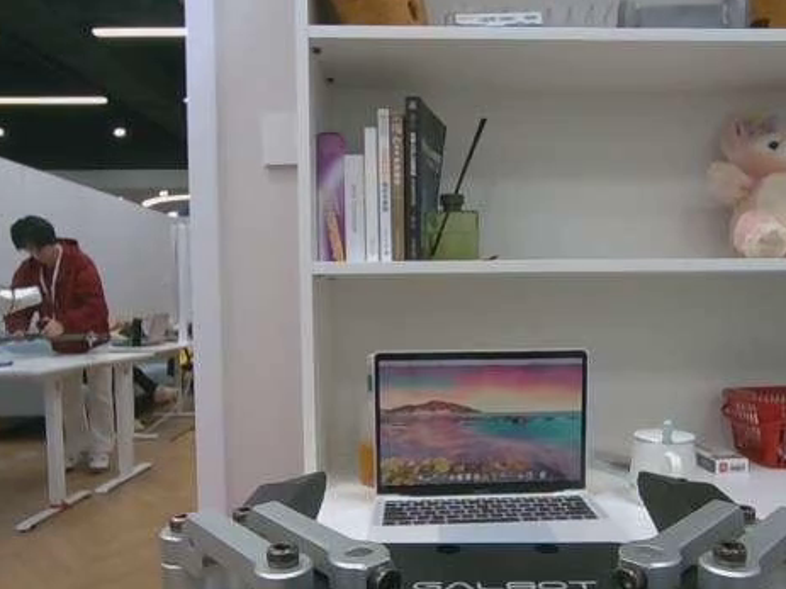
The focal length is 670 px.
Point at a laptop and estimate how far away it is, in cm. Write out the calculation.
Location: (481, 440)
Opposite edges: (376, 446), (586, 446)
Size in pixels = 586 - 376 = 210 px
Actual size ≈ 30.0 cm
Distance = focal length × actual size / size in pixels = 670 × 30.0 / 210 = 95.7 cm
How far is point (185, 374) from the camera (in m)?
6.003
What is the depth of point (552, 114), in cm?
123.5
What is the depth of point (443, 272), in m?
1.003
